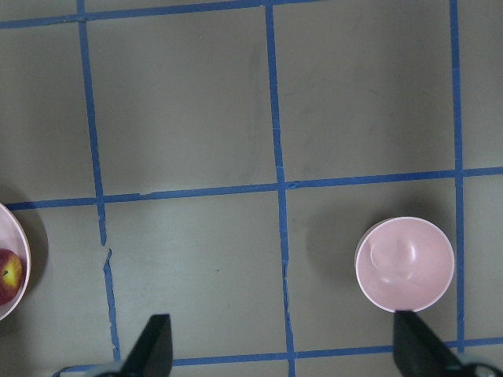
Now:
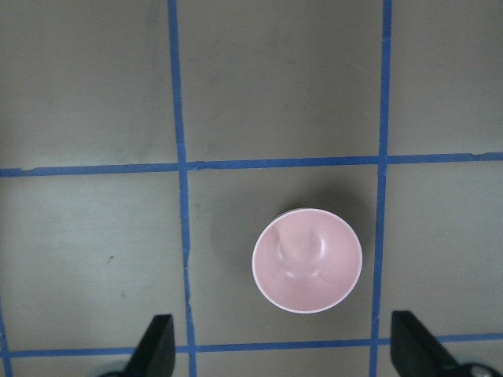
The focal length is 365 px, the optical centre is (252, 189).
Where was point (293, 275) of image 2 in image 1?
[388, 280]
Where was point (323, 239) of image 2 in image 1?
[413, 246]
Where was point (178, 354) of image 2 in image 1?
[276, 361]
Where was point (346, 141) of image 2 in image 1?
[426, 158]
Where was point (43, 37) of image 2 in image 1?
[163, 81]
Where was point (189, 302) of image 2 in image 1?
[288, 310]
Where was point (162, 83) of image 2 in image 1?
[263, 115]
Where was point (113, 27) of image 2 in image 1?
[222, 71]
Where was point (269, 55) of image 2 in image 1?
[355, 87]
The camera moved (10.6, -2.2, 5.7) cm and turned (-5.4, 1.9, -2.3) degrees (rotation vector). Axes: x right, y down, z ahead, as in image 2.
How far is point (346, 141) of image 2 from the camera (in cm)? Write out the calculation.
In image 1: (426, 158)
Lens distortion: small
With the camera's turn undone = (426, 158) rotated by (5.4, -1.9, 2.3) degrees = (415, 131)
Disparity in x = 415 - 346 = 69 px
Pixels from centre = 415 - 252 = 163 px
Depth = (focal length * move right - pixels from centre * move ahead) / disparity = (365 * 10.6 - 163 * 5.7) / 69 = (3869 - 929.1) / 69 = 2939.9 / 69 = 42.6 cm
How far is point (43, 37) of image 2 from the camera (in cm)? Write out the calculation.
In image 1: (163, 81)
Lens distortion: small
With the camera's turn undone = (163, 81) rotated by (5.4, -1.9, 2.3) degrees = (152, 37)
Disparity in x = 152 - 43 = 109 px
Pixels from centre = 152 - 252 = -100 px
Depth = (focal length * move right - pixels from centre * move ahead) / disparity = (365 * 10.6 - (-100) * 5.7) / 109 = (3869 - (-570)) / 109 = 4439 / 109 = 40.7 cm
